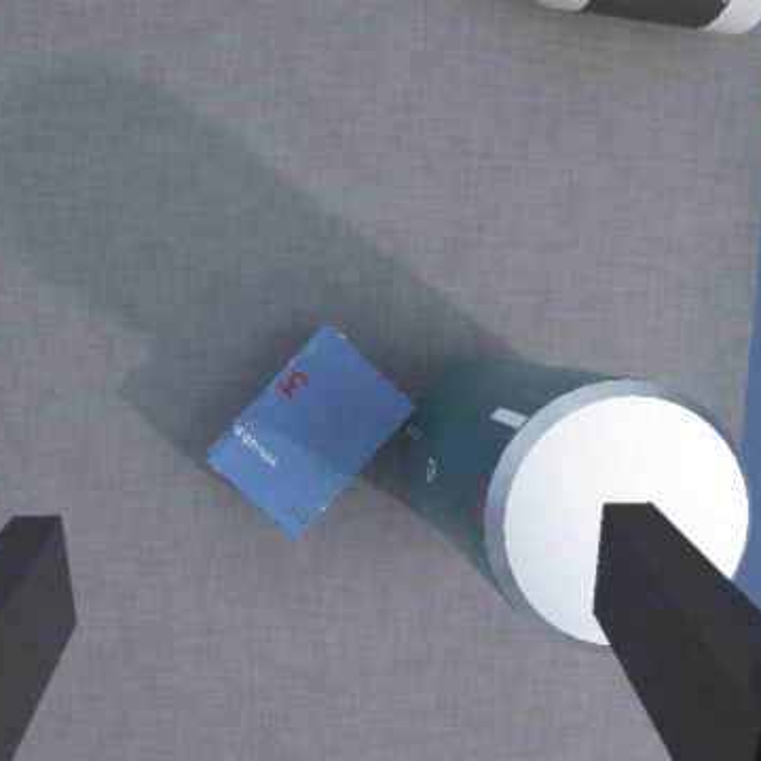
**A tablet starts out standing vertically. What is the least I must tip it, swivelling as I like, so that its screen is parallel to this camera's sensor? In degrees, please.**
78

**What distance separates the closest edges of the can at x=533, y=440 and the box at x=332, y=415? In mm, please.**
4

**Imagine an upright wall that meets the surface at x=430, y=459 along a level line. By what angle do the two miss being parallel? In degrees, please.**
0

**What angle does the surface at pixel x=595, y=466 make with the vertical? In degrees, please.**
90

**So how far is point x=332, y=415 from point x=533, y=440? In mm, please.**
94

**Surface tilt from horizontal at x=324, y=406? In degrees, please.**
0

